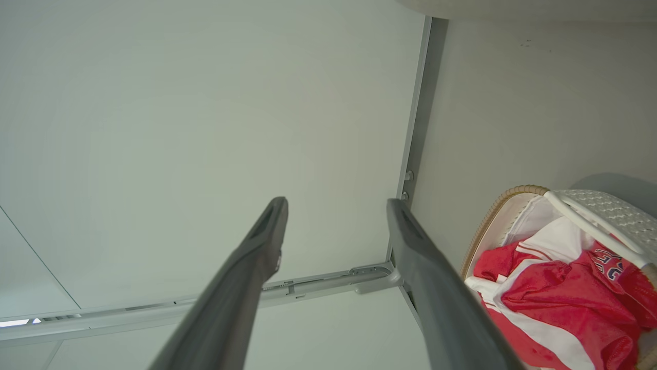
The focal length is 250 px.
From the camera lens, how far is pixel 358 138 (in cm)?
76.4

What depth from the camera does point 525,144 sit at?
483mm

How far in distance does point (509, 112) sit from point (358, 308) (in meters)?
0.725

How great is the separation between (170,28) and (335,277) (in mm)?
951

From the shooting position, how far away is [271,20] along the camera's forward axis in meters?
0.580

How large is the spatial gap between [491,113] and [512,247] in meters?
0.305

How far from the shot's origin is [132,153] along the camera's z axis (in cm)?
65.8

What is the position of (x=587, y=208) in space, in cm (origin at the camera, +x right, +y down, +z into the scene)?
(30.0, 2.9, 27.9)

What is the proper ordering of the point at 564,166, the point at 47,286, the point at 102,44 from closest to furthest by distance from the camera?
the point at 564,166, the point at 102,44, the point at 47,286

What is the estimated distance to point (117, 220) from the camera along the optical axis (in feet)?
2.415

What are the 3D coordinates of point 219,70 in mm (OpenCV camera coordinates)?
(-264, -277, 611)

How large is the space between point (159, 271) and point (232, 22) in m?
0.822

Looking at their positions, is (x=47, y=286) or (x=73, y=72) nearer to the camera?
(x=73, y=72)

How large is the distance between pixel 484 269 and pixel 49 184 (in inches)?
41.73

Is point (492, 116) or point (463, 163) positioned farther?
point (463, 163)

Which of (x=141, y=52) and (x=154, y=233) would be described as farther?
(x=154, y=233)

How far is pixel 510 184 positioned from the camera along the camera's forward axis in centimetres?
52.5

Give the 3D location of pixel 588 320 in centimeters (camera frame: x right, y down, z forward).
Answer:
(30.6, 16.1, 27.8)

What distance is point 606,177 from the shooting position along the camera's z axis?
13.98 inches

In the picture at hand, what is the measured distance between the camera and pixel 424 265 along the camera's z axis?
7.7 centimetres

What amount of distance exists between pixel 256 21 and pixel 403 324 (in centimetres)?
95.7

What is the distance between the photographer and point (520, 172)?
0.499 m

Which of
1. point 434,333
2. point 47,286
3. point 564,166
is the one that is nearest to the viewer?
point 434,333
